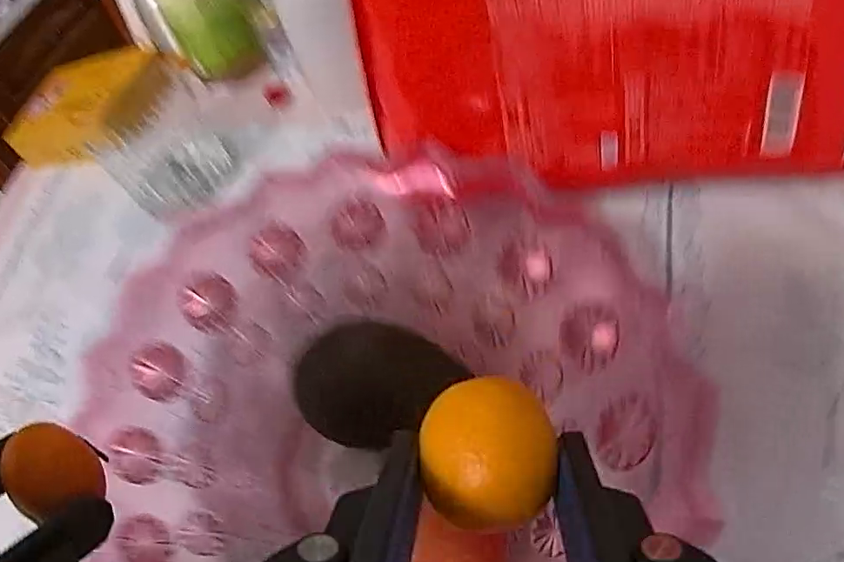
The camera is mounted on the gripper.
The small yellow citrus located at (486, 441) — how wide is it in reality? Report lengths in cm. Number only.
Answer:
2.8
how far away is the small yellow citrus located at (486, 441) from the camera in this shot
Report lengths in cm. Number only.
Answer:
10.3
